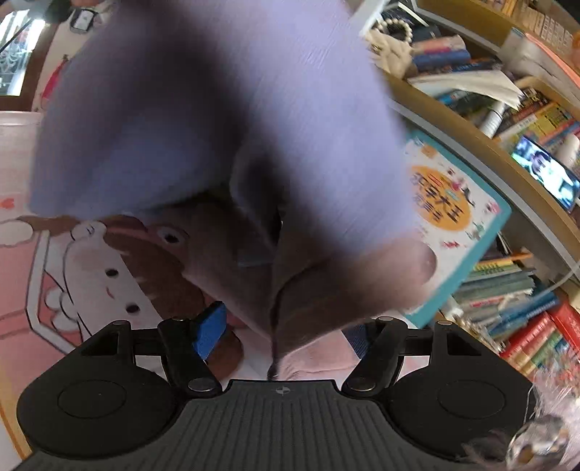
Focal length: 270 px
**Question:** What is the depth value of the pink cartoon-print cloth at <73, 275>?
Options: 4.8 centimetres | 2.8 centimetres | 14.3 centimetres | 8.3 centimetres
**Answer:** 14.3 centimetres

**Question:** If you stretched a string from the pink cartoon-print cloth at <73, 275> straight to point <93, 425>, how long would it be?
Options: 8.3 centimetres | 15.0 centimetres | 4.6 centimetres
**Answer:** 15.0 centimetres

**Question:** Which has more distance from the camera: point <93, 425> or the picture book at <460, 217>?
Options: the picture book at <460, 217> | point <93, 425>
**Answer:** the picture book at <460, 217>

**Question:** What is the Euclidean distance between point <505, 154> and the picture book at <460, 217>?
Options: 14.2 centimetres | 7.4 centimetres | 3.8 centimetres | 27.4 centimetres
**Answer:** 14.2 centimetres

**Question:** Depth reading at point <151, 270>?
Options: 9.6 centimetres | 19.7 centimetres | 40.4 centimetres | 82.7 centimetres
**Answer:** 19.7 centimetres

**Question:** I need to know if point <100, 255> is closer than 29 centimetres to the camera.
Options: No | Yes
**Answer:** Yes

